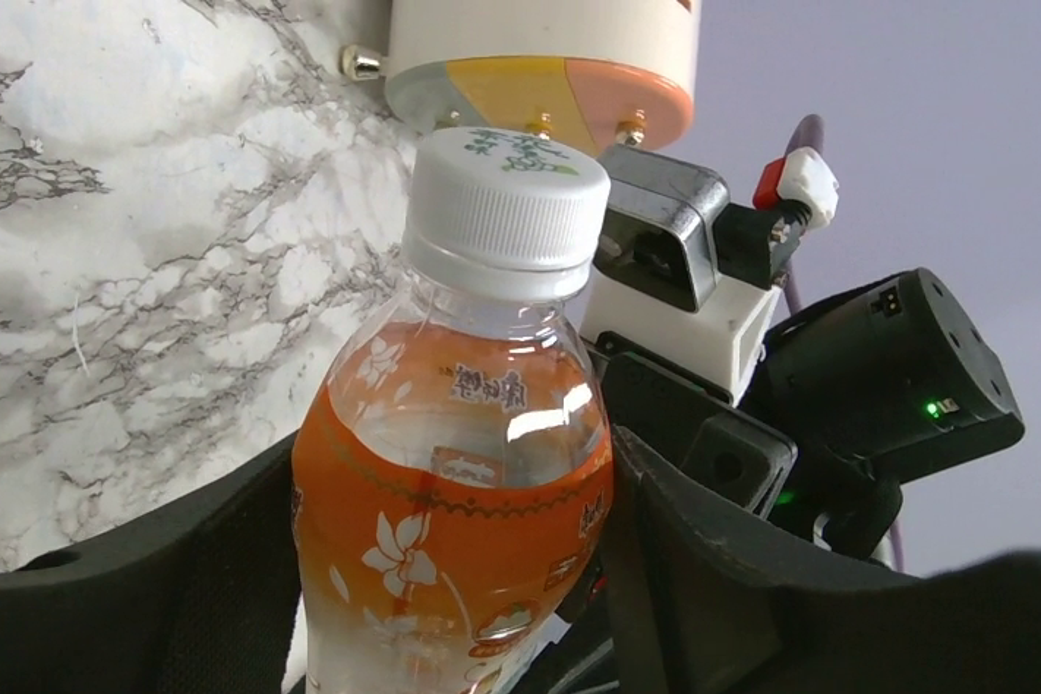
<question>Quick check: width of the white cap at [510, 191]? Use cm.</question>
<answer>The white cap at [510, 191]: about 3.1 cm.</answer>
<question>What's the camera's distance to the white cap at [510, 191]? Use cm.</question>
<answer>About 9.2 cm.</answer>
